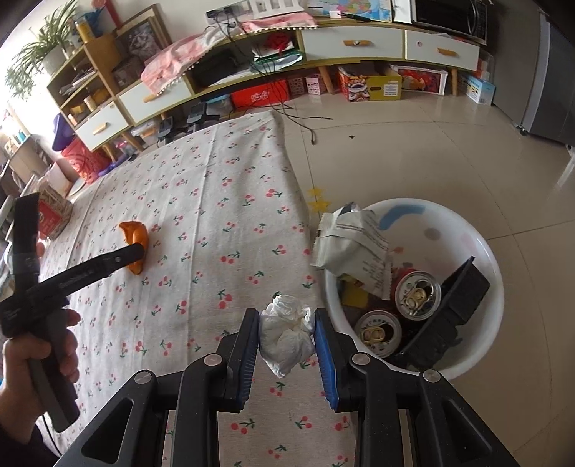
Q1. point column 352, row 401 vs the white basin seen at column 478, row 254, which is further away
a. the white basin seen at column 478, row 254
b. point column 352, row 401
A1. a

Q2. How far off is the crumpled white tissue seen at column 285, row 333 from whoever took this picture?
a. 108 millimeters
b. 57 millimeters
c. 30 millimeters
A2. a

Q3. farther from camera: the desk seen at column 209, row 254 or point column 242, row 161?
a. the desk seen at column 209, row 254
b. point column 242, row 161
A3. b

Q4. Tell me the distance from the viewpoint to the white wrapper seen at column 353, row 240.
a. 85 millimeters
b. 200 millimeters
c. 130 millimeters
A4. b

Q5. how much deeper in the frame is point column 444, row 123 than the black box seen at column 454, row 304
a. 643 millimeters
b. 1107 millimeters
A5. a

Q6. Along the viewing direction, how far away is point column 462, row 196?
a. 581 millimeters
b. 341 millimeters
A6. a

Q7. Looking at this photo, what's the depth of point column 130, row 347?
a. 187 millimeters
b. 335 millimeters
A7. a

